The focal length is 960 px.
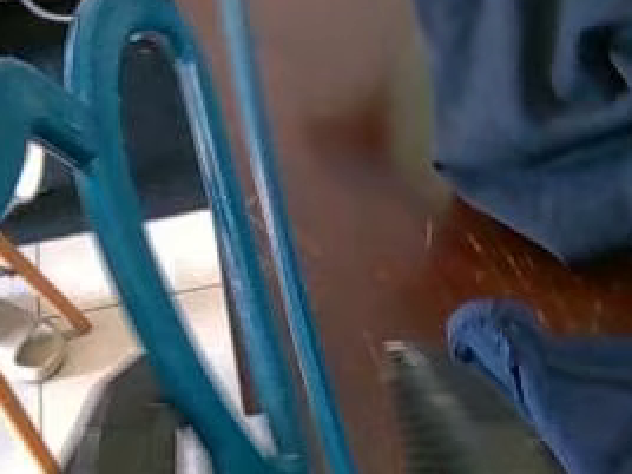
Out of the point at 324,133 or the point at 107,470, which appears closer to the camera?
the point at 107,470

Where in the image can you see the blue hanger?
[145,229]

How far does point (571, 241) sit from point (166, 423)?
30.9 centimetres

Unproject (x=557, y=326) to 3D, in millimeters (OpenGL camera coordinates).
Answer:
(92, -34, -374)

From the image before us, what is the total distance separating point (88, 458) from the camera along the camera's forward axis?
3.15 inches

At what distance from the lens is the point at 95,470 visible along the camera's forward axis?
0.078 m

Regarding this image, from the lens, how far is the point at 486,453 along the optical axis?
0.269 ft

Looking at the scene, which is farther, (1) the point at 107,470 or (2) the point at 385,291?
(2) the point at 385,291

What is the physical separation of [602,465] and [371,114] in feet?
0.746

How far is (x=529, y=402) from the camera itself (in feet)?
1.124

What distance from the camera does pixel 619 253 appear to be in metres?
0.398

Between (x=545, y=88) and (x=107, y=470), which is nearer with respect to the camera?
(x=107, y=470)

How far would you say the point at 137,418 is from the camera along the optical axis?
0.085 meters

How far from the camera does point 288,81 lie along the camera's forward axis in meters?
0.508

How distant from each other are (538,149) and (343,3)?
241 millimetres

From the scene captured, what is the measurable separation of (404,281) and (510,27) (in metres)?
0.109

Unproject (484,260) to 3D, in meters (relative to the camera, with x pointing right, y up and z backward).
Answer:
(0.069, -0.010, -0.402)

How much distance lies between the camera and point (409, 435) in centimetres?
9.6
